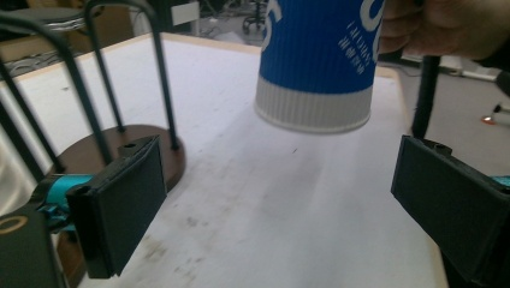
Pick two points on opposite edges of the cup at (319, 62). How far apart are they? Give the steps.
Physical size: about 6.4 cm
Endpoints: (261, 55), (375, 70)
Size in the image = sqrt((375 - 261)^2 + (70 - 55)^2) = 115 px
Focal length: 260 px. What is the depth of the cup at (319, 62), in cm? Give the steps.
Distance = focal length * physical size / size in the image = 260 * 6.4 / 115 = 14.5 cm
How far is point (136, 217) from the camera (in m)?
0.072
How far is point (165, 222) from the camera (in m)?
0.188
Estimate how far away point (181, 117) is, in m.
0.306
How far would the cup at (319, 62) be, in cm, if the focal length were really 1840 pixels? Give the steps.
Distance = focal length * physical size / size in the image = 1840 * 6.4 / 115 = 102.4 cm
